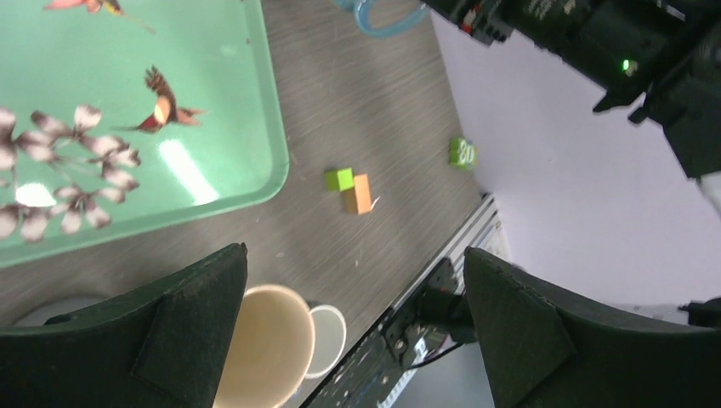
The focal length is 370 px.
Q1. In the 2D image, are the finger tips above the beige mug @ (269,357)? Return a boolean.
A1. True.

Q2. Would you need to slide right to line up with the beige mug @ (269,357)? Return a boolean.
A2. false

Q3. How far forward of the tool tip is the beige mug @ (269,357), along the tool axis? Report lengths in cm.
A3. 1.6 cm in the pointing direction.

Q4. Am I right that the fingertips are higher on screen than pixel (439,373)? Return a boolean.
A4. True.

